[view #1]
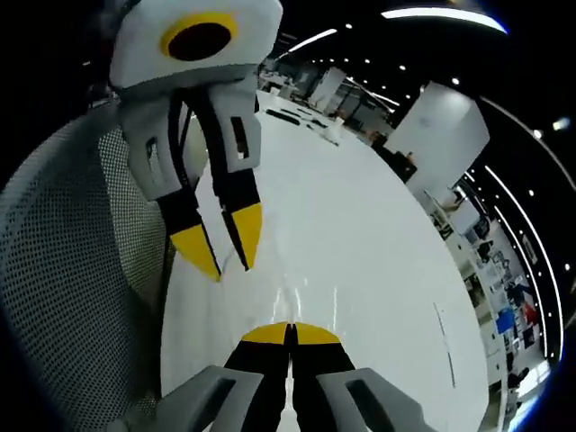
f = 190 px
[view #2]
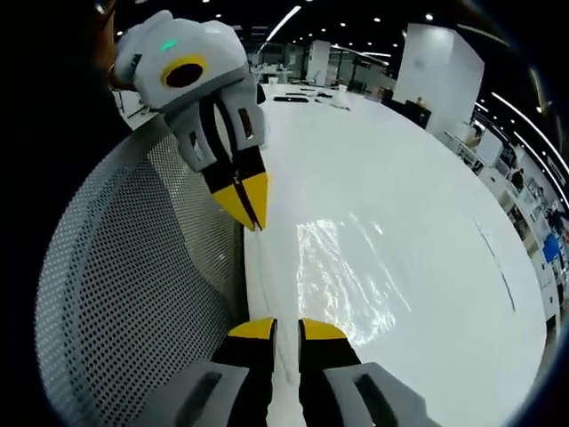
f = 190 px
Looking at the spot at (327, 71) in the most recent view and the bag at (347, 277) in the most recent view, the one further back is the spot at (327, 71) in the most recent view.
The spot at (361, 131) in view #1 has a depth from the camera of 178.3 inches.
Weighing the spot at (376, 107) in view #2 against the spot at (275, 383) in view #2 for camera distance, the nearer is the spot at (275, 383) in view #2.
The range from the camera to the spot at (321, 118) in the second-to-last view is 49.3 inches.
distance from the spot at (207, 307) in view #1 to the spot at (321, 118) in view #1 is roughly 57.5 inches
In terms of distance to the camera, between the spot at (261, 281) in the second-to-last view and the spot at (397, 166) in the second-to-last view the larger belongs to the spot at (397, 166) in the second-to-last view.
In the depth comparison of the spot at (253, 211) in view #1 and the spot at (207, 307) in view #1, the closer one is the spot at (253, 211) in view #1.
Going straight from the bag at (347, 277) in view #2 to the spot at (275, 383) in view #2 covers 5.7 inches.
